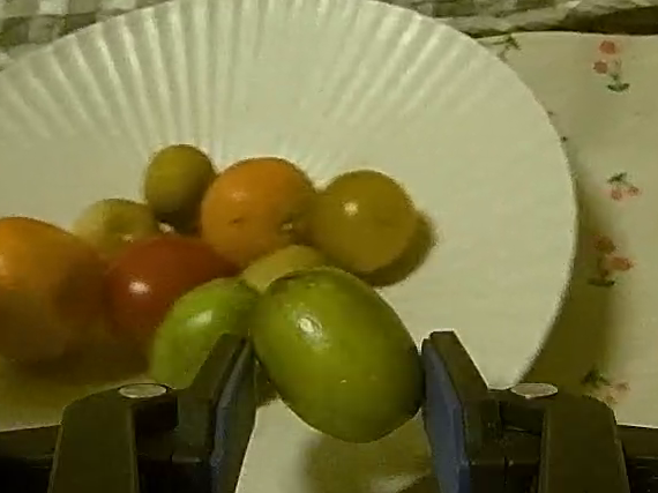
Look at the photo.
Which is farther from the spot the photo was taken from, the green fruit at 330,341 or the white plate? The white plate is further.
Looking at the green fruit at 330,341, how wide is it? Looks like 0.023 m.
